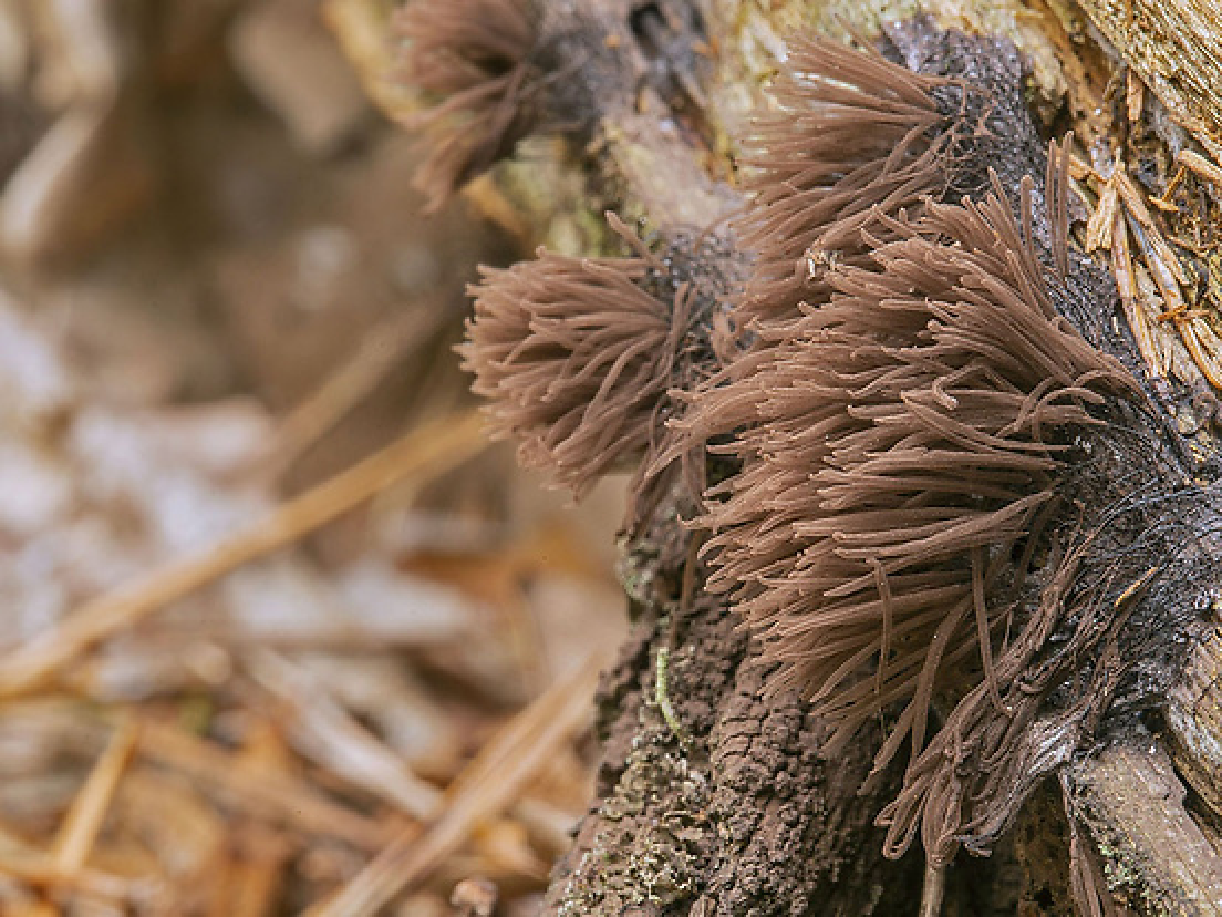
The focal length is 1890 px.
(1) What is the maximum extent of the cluster of brown stalks near (851, 424)?
Solution: 4.0 cm.
(2) The cluster of brown stalks near (851, 424) less wide than 7 cm? Reply YES or NO.
Solution: YES.
(3) How far is the cluster of brown stalks near (851, 424) from me, looking through this camera?
Solution: 9.6 cm.
